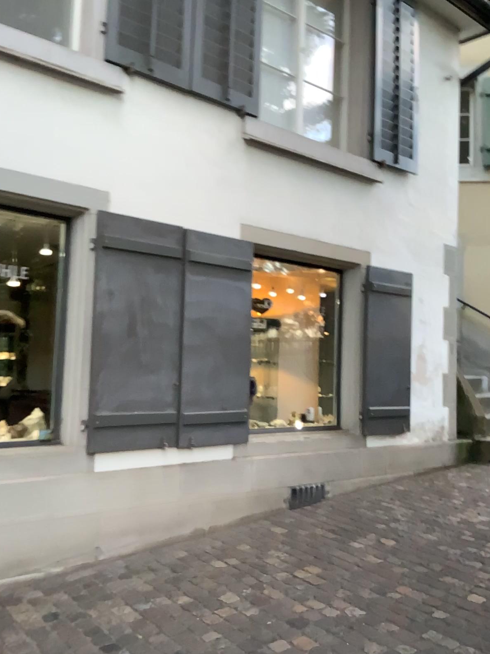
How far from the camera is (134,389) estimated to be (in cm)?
410

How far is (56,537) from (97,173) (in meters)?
2.14

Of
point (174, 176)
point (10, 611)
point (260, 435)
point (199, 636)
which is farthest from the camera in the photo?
point (260, 435)

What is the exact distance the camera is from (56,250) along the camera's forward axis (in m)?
4.11

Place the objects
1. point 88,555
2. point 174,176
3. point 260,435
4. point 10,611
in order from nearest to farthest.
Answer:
1. point 10,611
2. point 88,555
3. point 174,176
4. point 260,435

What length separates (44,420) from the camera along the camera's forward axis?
13.1ft

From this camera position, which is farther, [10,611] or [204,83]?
[204,83]

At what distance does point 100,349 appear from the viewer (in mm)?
3992

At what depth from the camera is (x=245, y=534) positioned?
4.33m

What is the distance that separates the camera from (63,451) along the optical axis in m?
3.83

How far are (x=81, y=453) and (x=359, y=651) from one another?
6.18 ft

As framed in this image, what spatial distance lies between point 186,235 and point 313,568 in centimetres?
221

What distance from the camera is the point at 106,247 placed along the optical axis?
4.02 meters

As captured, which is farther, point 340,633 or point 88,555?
point 88,555

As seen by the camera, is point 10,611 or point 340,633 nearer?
point 340,633

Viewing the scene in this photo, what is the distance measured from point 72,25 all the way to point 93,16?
0.18 metres

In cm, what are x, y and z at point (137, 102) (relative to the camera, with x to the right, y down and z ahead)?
(-69, -144, 421)

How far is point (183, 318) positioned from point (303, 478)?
160cm

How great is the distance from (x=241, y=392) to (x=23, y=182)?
2.03m

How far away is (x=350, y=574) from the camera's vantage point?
3.68m

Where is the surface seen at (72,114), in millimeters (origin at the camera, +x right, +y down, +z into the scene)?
(-1022, -1257, 3908)

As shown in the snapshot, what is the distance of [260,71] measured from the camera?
490 cm

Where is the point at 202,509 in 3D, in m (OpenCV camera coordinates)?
(-0.29, 1.22, 4.46)
